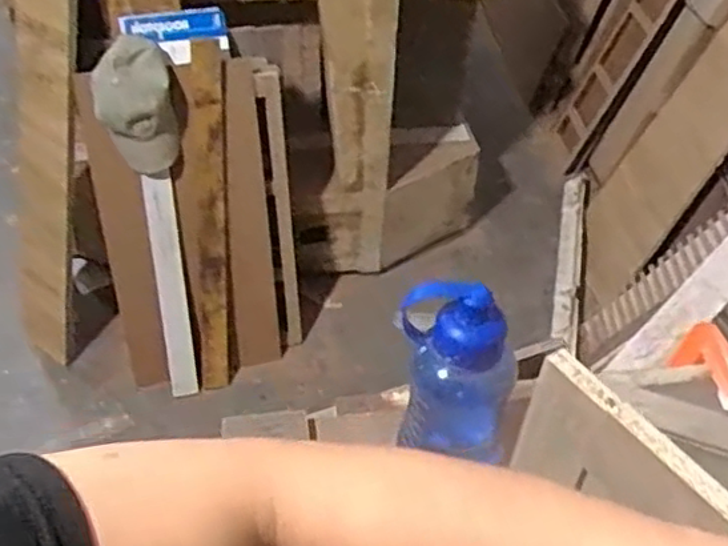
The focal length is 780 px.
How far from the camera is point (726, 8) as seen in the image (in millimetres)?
2137

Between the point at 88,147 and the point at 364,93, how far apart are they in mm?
647

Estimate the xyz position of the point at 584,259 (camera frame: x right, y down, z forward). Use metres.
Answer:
(0.652, -0.041, 2.304)

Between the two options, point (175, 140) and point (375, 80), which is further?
point (375, 80)

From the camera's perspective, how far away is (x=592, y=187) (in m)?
2.681

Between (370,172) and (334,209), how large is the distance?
13.6cm

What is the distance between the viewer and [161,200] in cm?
162.5

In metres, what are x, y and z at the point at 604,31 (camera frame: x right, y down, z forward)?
(0.792, -0.794, 2.567)

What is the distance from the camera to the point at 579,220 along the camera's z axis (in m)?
2.448

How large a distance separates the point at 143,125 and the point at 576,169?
1.697 metres

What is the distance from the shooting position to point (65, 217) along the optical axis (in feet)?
5.773

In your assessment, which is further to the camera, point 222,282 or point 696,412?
point 222,282

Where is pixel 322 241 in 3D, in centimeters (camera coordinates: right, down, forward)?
(-11.2, -8.5, 212.5)

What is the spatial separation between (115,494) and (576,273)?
2.111 m

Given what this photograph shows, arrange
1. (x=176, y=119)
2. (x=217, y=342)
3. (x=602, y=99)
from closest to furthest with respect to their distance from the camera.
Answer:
(x=176, y=119)
(x=217, y=342)
(x=602, y=99)

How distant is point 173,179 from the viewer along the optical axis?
5.154 ft

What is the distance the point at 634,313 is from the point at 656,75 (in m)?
0.796

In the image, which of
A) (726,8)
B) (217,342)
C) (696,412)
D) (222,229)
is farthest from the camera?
(726,8)

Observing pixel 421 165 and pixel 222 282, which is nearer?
pixel 222 282

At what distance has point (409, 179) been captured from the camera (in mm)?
2101

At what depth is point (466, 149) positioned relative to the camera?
7.106 feet

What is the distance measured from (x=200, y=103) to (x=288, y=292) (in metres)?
0.554

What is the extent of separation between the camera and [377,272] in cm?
225.9
